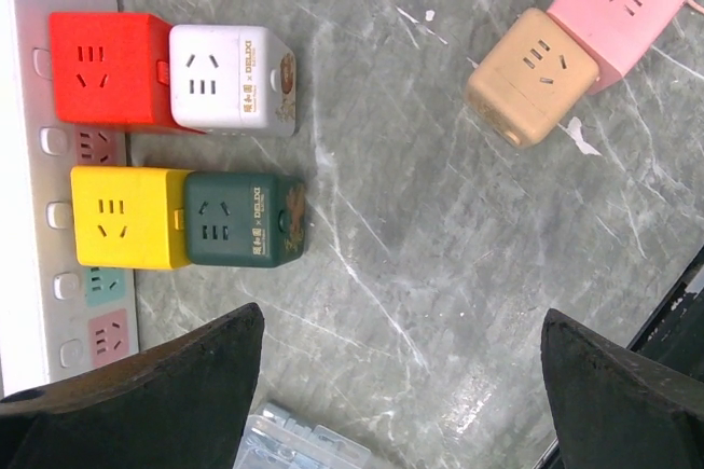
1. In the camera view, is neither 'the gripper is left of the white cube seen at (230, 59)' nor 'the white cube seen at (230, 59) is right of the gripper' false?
no
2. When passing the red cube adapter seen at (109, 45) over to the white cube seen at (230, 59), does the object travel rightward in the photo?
yes
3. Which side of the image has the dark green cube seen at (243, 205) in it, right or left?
left
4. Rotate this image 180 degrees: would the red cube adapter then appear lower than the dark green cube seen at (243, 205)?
yes
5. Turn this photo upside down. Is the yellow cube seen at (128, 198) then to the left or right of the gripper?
right
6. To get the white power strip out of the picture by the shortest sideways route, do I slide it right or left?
left
